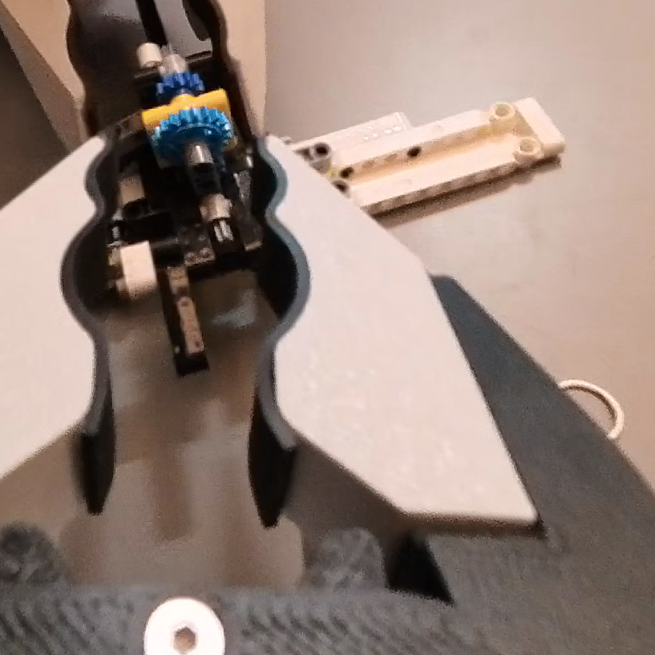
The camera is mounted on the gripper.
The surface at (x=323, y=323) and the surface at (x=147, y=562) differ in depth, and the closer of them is the surface at (x=323, y=323).
